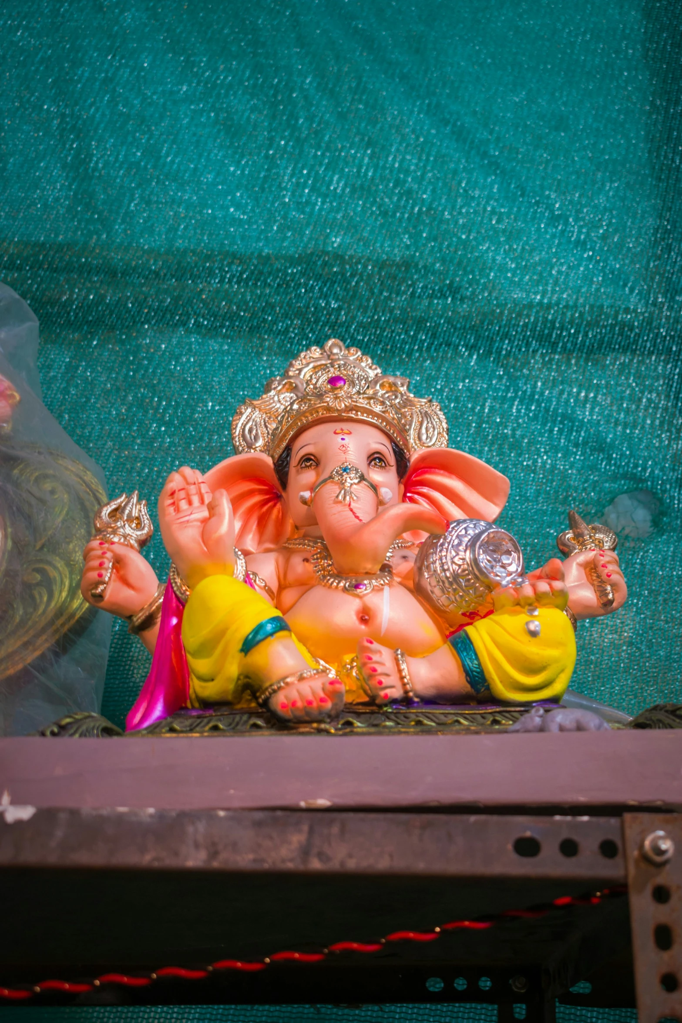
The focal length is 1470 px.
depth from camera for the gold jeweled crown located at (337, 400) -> 1159 millimeters
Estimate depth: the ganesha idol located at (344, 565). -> 1062 millimeters
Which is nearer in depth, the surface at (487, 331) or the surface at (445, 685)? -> the surface at (445, 685)
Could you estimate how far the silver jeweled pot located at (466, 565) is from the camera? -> 1045 millimeters
